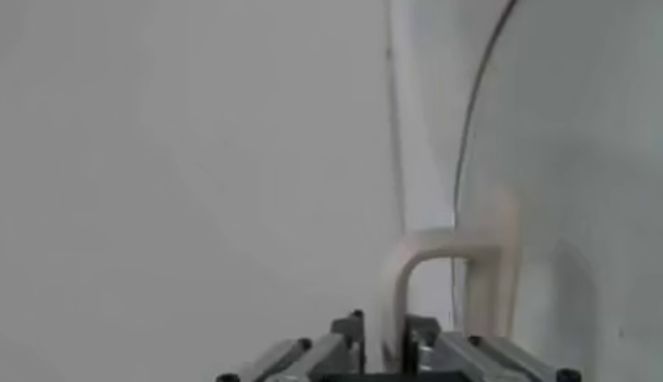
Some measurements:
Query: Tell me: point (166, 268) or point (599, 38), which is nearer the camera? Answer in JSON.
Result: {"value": "point (599, 38)"}
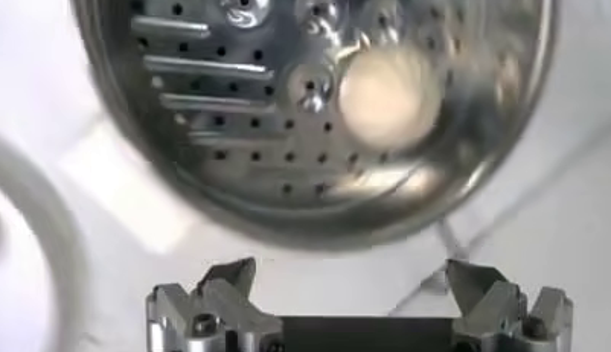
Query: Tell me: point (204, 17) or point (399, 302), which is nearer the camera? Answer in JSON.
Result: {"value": "point (204, 17)"}
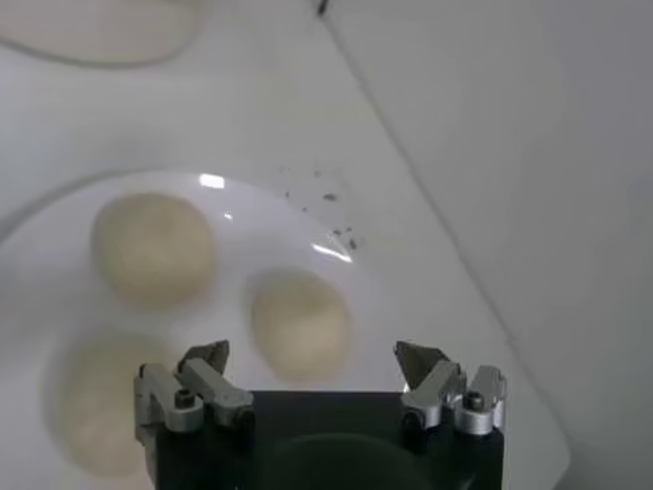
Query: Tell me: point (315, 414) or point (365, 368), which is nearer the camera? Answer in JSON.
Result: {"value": "point (315, 414)"}
